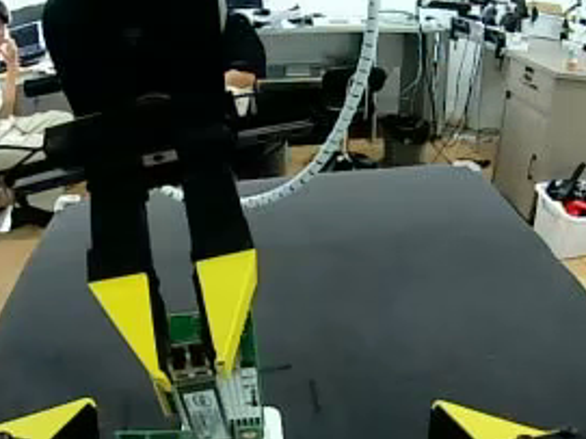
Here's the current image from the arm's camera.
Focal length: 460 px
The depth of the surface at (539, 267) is 19.7 inches.
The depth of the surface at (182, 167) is 7.6 inches.
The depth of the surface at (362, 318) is 17.7 inches.
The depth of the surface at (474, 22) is 81.8 inches.
